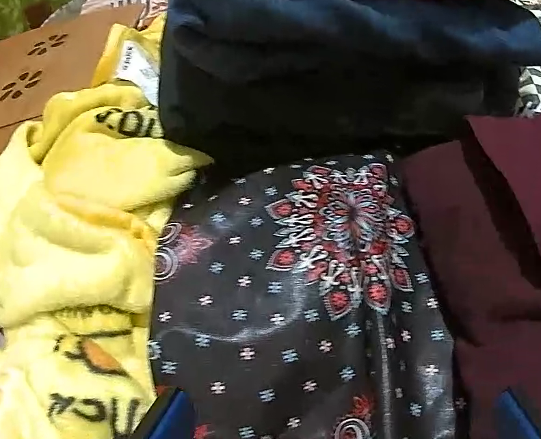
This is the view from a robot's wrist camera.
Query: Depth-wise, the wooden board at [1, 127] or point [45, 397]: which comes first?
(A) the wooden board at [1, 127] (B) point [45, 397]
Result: B
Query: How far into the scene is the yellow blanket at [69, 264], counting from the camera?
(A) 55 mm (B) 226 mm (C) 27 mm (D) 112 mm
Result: B
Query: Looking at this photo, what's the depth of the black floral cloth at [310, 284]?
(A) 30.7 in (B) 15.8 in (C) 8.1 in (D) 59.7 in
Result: C
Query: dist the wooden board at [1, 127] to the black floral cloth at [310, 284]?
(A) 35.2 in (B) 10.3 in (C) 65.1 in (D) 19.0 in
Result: D
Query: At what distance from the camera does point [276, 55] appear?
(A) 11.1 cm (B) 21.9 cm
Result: B
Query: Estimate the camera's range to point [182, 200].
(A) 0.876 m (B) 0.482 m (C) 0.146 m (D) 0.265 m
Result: D
